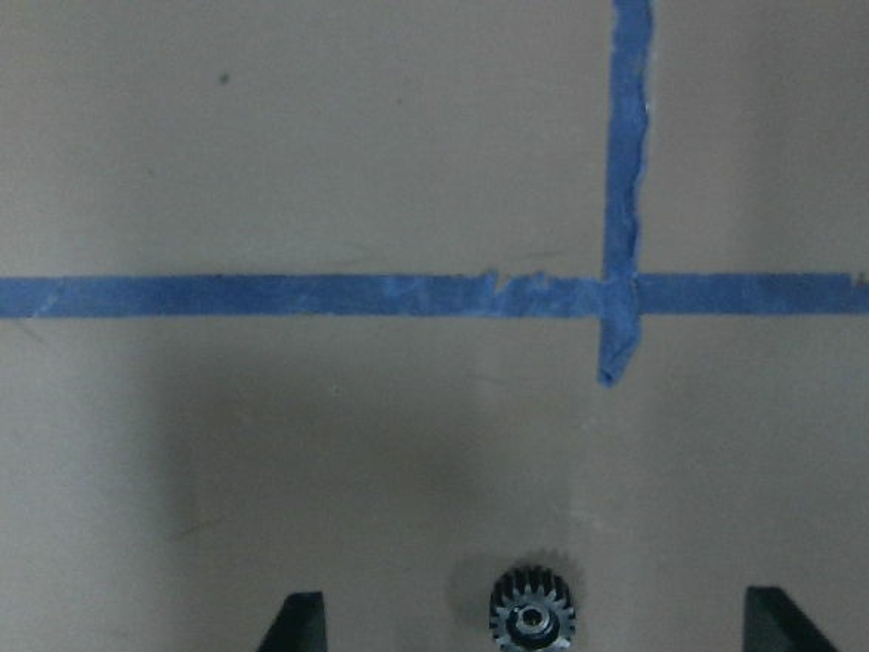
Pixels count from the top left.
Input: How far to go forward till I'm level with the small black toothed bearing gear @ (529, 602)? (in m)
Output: The small black toothed bearing gear @ (529, 602) is 0.014 m ahead.
